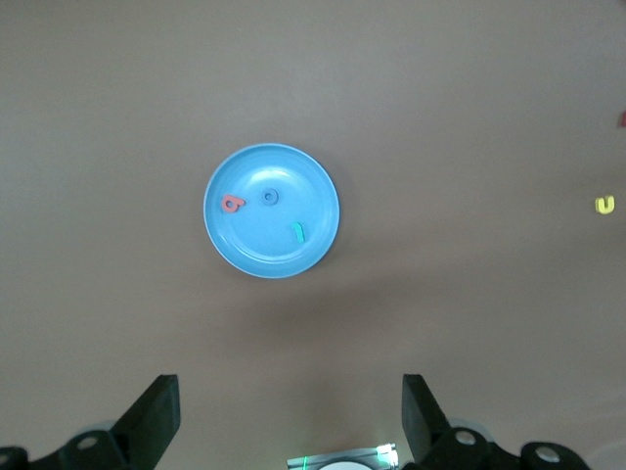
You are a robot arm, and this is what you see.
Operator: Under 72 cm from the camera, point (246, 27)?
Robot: yep
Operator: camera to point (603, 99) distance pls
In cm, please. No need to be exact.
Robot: 54
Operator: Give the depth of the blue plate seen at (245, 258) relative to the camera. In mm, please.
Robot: 577
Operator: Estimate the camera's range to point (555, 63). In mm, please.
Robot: 532
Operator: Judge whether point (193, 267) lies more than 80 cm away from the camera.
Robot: nope
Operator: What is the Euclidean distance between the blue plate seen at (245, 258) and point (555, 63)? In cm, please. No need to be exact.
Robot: 53
